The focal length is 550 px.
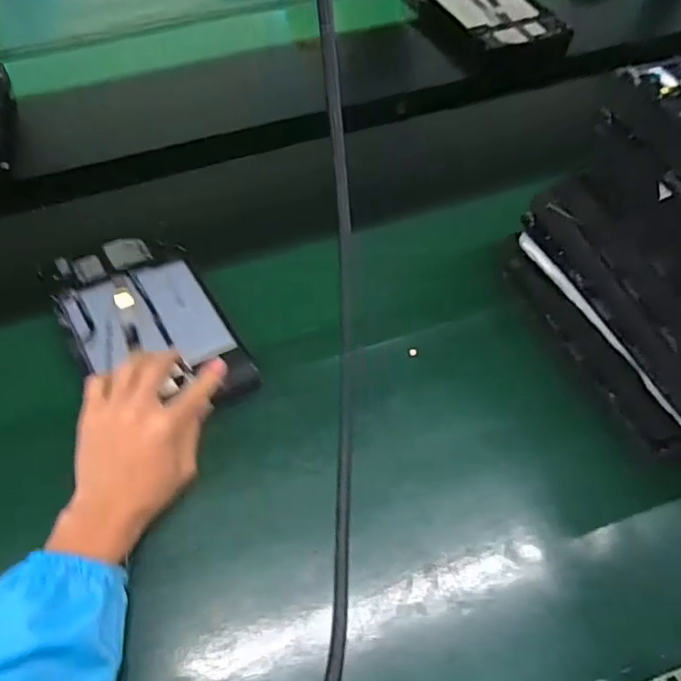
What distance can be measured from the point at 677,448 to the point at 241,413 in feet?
1.241

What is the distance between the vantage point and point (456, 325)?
0.620 meters

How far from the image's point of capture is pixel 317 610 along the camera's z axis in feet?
1.389

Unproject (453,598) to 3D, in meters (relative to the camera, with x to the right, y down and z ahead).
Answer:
(0.089, 0.209, 0.439)

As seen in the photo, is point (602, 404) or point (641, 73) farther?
point (602, 404)

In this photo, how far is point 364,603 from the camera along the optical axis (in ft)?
1.414

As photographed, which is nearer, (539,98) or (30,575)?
(30,575)

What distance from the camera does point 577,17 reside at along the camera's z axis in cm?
132.7

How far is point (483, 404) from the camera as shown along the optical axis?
2.008 ft

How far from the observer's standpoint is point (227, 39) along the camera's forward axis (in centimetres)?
98.4

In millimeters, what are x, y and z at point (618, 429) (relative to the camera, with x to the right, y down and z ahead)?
(248, 86, 540)

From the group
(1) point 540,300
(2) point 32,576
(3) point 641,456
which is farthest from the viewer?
(1) point 540,300

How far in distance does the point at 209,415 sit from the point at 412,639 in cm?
25.1

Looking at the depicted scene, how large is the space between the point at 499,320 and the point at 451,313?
0.050m

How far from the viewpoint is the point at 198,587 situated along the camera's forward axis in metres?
0.416

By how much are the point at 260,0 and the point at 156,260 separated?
0.620 meters

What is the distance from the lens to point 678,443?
1.678 ft

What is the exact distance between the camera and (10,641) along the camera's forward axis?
0.987 feet

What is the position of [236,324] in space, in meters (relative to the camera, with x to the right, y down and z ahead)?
(-0.105, -0.013, 0.547)

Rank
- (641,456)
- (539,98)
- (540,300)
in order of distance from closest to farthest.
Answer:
(641,456) < (540,300) < (539,98)

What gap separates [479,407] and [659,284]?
20.1 cm

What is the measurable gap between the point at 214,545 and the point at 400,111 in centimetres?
71.3

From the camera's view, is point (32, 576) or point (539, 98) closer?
point (32, 576)
